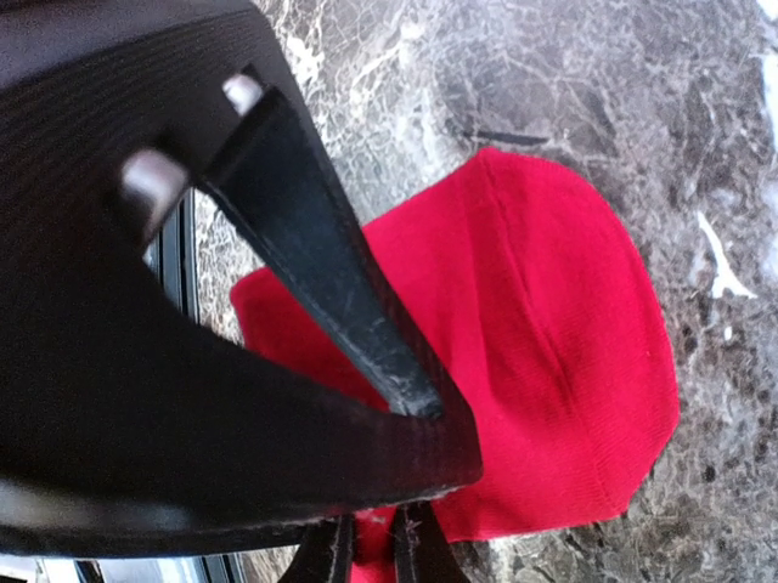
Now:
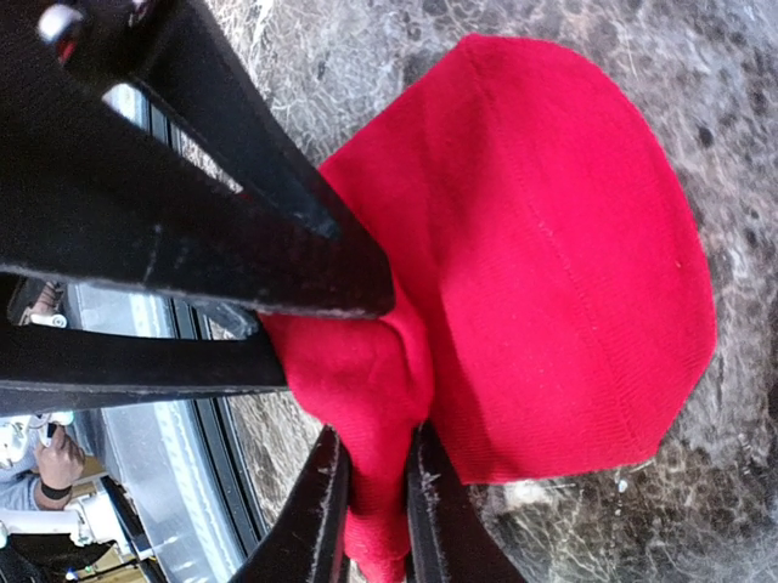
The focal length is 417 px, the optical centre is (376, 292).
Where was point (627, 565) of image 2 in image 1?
out of view
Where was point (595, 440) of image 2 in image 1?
moved
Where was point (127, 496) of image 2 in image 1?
hidden
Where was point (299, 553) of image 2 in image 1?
on the gripper
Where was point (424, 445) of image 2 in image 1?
on the gripper
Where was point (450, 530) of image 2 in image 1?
on the gripper
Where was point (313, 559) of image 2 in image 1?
on the gripper
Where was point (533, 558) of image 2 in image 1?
out of view
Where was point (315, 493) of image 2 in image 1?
on the gripper
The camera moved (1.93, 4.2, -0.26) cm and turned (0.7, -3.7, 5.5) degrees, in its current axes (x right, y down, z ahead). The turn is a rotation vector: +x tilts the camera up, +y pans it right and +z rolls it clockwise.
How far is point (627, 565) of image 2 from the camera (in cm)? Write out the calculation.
Match in image 1: out of view, so can't triangulate
Depth ≈ 5.9 cm
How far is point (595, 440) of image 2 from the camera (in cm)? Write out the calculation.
Match in image 1: it moved, so can't triangulate
Depth ≈ 6.1 cm
